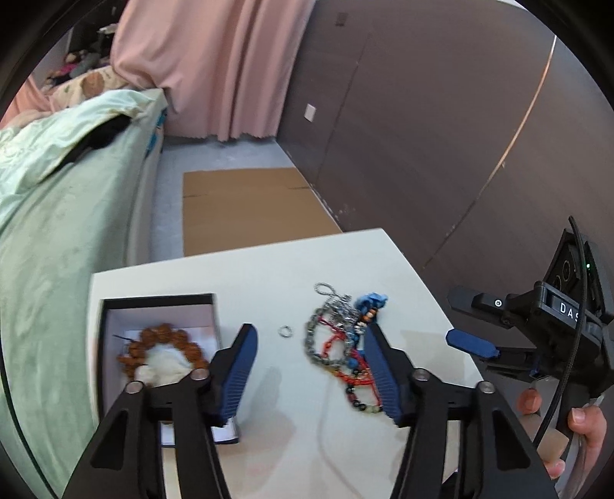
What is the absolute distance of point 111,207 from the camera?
0.977 feet

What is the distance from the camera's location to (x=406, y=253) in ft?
2.512

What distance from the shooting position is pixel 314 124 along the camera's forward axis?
1.110m

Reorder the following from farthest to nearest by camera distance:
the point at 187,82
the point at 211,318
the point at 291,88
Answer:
1. the point at 291,88
2. the point at 187,82
3. the point at 211,318

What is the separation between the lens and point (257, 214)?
1.010 meters

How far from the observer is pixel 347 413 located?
19.1cm

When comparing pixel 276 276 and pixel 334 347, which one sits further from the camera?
pixel 276 276

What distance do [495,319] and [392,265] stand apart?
0.720ft

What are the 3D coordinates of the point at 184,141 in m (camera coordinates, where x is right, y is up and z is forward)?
(-0.879, 0.882, 1.328)

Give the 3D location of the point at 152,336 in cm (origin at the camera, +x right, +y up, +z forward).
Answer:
(-13.9, -6.2, 17.0)

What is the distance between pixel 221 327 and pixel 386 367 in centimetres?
17.9

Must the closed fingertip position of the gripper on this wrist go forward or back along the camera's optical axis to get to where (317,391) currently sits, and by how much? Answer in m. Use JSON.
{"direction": "forward", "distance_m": 0.070}

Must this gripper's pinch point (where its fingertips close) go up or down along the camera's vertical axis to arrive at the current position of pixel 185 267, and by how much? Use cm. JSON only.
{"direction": "up", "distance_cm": 3.3}

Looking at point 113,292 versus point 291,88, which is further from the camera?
point 291,88

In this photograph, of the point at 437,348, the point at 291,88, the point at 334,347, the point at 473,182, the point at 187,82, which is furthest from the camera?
the point at 291,88

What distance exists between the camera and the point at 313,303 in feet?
0.867

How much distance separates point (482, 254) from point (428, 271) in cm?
20.2

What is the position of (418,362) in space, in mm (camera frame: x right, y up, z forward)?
(129, -113, 242)

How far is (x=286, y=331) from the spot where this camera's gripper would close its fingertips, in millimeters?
111

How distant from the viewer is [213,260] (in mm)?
264

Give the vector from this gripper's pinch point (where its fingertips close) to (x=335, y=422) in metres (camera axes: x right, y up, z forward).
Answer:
(0.025, -0.109, 0.053)

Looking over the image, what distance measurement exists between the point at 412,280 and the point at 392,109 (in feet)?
2.253

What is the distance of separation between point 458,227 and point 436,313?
407 millimetres

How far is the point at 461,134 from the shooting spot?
1.576 ft

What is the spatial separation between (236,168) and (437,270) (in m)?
1.143

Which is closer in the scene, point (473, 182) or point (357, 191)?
point (473, 182)

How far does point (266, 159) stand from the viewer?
1368mm
